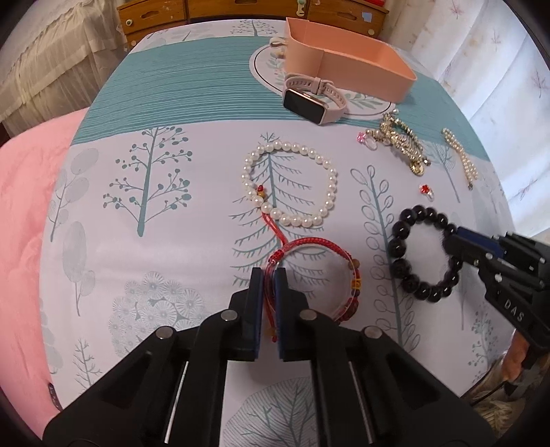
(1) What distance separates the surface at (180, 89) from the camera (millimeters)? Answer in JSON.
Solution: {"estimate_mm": 212}
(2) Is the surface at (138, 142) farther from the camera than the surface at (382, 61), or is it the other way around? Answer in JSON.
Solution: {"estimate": "surface at (382, 61)"}
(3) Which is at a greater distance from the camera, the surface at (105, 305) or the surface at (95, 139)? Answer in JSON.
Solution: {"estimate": "surface at (95, 139)"}
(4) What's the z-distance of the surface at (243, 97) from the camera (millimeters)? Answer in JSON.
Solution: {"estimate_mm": 210}
